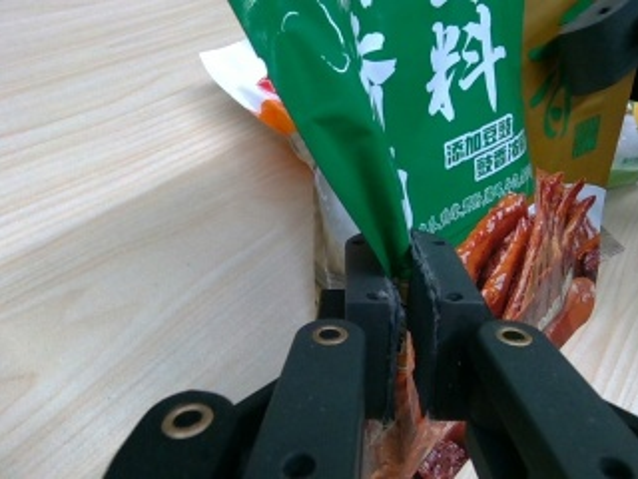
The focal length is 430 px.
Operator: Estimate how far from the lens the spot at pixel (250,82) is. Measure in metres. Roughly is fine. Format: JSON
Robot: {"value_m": 0.26}
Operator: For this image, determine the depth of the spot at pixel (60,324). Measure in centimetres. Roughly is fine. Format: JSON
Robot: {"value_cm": 18}
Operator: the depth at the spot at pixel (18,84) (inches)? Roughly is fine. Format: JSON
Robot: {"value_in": 11}
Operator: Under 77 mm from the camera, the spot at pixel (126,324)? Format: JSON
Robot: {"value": false}
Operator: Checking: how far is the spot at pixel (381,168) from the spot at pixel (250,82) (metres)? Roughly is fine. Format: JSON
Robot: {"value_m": 0.20}
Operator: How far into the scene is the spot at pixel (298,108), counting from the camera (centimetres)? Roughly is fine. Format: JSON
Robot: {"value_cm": 8}
